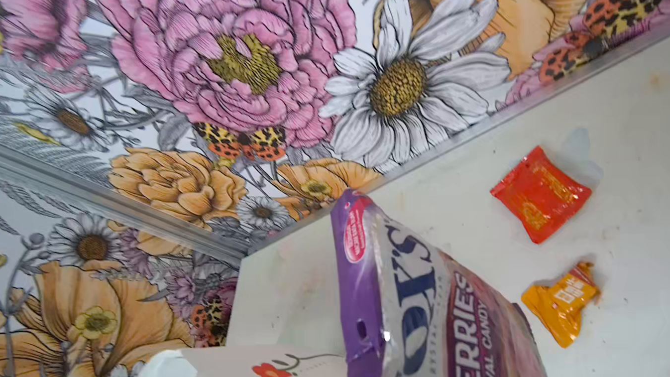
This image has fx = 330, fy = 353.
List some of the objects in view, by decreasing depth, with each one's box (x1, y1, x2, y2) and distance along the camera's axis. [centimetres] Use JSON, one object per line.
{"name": "orange wrapped candy", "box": [490, 147, 591, 244], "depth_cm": 42.3}
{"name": "orange wrapped candy", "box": [522, 262, 600, 348], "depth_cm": 37.3}

